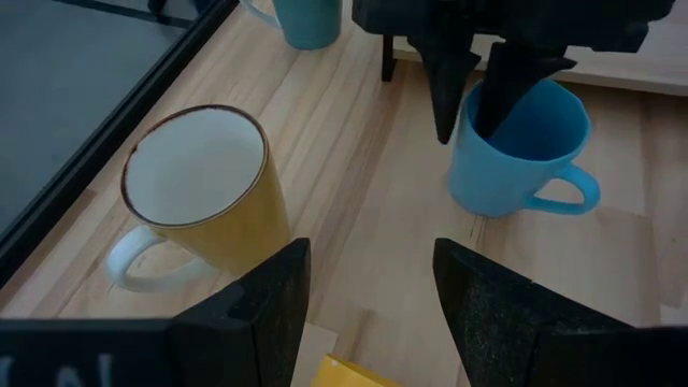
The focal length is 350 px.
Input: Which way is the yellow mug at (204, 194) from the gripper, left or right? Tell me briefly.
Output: left
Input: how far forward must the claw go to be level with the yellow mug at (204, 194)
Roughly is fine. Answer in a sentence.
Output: The yellow mug at (204, 194) is 4 inches ahead.
